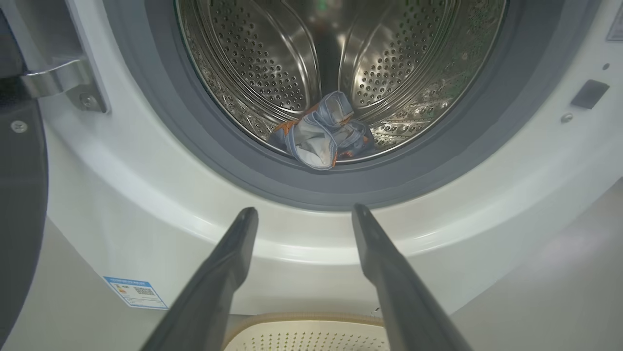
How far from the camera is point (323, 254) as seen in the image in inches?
11.71

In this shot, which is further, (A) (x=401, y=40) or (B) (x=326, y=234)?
(A) (x=401, y=40)

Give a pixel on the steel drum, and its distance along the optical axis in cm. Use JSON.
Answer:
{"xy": [273, 63], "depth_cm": 48.4}

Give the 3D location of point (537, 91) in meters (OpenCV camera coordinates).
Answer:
(0.184, -0.063, 0.185)

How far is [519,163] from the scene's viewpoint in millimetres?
230

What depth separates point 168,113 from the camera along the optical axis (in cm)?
19.4

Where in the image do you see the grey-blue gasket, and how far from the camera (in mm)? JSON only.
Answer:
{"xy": [183, 116], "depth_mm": 197}

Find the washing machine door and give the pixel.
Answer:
(19, 195)

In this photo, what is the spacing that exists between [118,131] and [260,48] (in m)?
0.34

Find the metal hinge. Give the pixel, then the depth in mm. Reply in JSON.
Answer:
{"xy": [63, 80], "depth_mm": 149}

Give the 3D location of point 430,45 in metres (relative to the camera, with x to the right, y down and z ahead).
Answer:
(0.240, -0.248, 0.473)

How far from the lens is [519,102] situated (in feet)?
0.63

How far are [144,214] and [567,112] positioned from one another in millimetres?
408

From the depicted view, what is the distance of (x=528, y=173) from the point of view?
234 mm

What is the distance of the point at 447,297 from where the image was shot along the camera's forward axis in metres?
0.38

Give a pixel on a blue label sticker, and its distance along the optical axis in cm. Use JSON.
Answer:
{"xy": [136, 292], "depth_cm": 34.3}

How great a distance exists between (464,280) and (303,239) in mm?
255

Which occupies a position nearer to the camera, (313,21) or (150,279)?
(150,279)

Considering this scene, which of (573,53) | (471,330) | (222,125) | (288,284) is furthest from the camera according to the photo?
(471,330)

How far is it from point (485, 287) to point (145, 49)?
1.709ft

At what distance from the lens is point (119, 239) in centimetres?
26.4

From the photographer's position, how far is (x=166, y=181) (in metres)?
0.24
